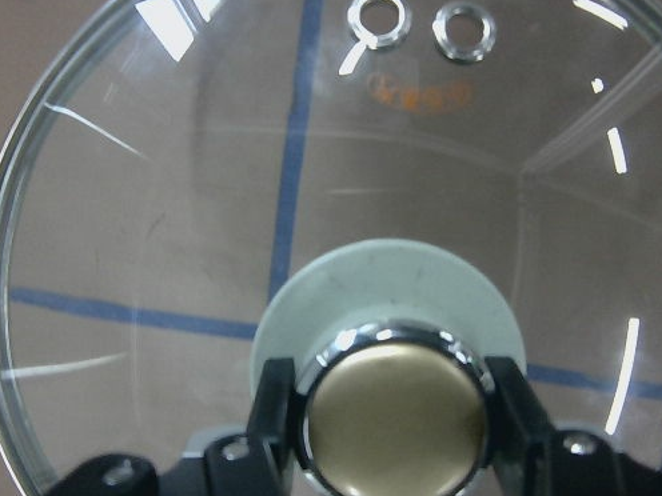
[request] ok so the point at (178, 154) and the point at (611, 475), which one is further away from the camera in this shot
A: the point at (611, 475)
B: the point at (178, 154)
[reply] B: the point at (178, 154)
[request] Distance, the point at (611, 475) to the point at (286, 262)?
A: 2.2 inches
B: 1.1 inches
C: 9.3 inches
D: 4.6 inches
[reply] C: 9.3 inches
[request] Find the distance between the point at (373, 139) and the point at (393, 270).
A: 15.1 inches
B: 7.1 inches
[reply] B: 7.1 inches
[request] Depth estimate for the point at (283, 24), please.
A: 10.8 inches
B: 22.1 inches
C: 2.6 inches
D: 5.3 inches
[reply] A: 10.8 inches
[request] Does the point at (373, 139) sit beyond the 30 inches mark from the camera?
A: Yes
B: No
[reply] B: No
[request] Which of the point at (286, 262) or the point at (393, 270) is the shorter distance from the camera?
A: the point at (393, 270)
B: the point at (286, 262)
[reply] A: the point at (393, 270)
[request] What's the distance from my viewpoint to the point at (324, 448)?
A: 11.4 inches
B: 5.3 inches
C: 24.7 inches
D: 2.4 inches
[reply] B: 5.3 inches
